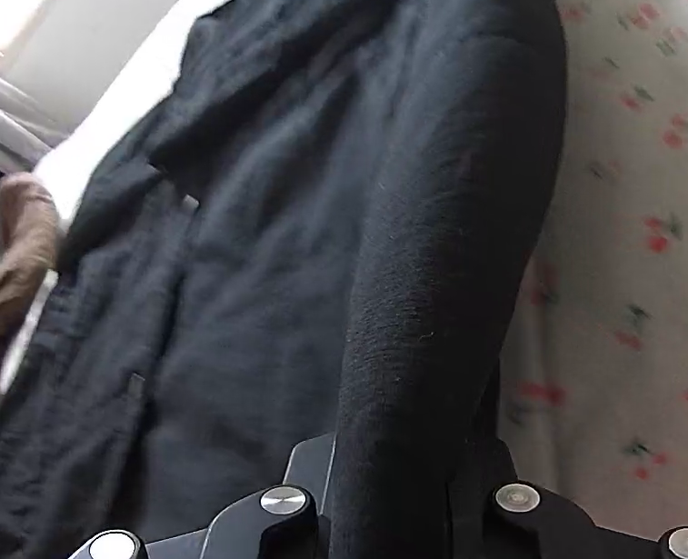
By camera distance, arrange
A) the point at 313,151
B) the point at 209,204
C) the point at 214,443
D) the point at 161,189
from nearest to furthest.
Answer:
the point at 214,443 < the point at 313,151 < the point at 209,204 < the point at 161,189

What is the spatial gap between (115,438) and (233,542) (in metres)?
0.264

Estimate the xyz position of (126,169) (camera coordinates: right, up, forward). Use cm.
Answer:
(-21.7, 10.5, 52.2)

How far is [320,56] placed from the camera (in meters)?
0.368

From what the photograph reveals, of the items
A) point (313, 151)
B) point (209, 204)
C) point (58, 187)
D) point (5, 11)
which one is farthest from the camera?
point (5, 11)

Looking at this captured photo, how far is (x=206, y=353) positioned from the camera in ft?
0.885

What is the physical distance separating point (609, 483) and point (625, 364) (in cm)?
3.5

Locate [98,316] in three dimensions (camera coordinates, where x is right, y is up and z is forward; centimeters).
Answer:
(-20.0, -3.2, 42.7)

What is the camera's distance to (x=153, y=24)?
2.290 metres

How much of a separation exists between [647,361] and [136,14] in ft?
8.669

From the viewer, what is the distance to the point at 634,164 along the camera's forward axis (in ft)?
0.580

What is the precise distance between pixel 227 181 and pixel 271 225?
0.092 meters

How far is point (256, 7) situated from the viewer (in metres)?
0.472

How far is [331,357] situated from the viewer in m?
0.211

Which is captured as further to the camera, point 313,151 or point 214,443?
point 313,151

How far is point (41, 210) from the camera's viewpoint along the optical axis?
0.923m

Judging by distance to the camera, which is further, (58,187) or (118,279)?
(58,187)

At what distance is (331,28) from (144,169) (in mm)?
232

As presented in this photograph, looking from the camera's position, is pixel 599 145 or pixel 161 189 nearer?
pixel 599 145

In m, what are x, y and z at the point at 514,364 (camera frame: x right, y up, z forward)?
(0.054, -0.028, 0.174)

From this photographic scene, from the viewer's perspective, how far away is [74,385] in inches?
15.24

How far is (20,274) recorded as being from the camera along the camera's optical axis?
2.431 ft

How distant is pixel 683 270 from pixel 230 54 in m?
0.407
